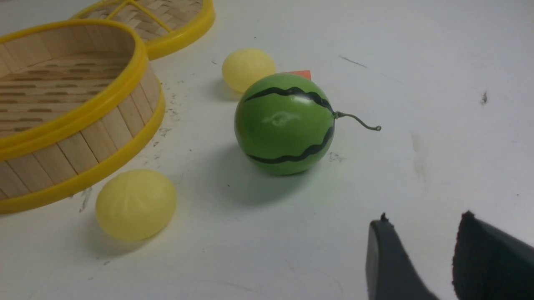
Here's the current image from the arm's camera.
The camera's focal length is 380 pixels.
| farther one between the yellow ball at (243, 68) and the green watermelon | the yellow ball |
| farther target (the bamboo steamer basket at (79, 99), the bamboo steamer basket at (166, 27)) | the bamboo steamer basket at (166, 27) |
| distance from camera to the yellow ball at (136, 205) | 10.0 inches |
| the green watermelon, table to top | 3.0 inches |
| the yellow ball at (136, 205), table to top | 1.4 inches |
